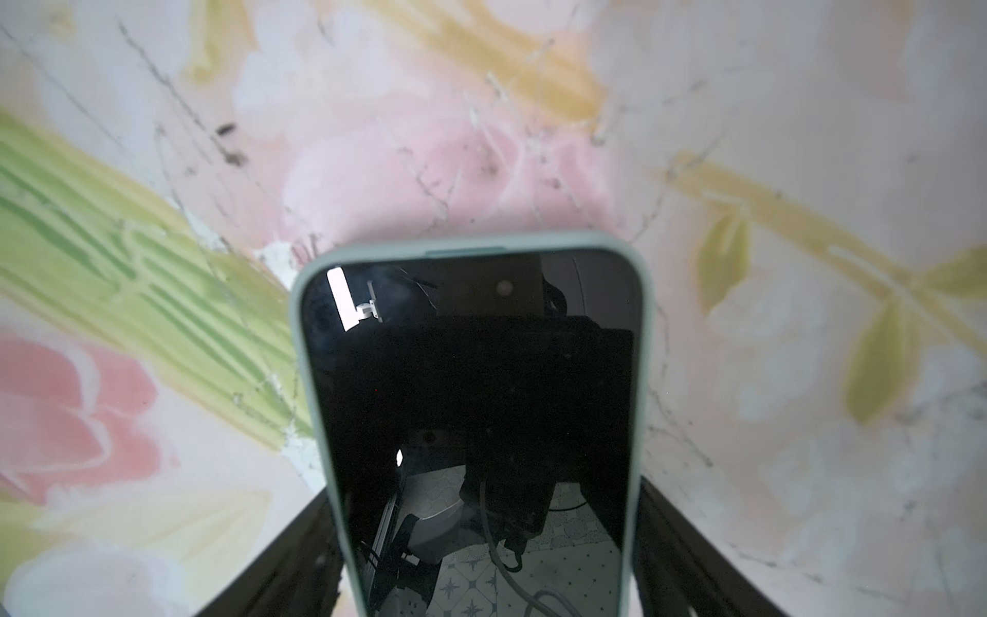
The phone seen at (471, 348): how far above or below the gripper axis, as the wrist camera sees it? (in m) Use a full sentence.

Measured in the wrist cam image, the phone's vertical distance from the end effector's aim line is 0.043 metres up.

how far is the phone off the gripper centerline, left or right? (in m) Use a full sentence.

Centering the tool tip on the phone calls for a sideways translation of 0.004 metres to the left.

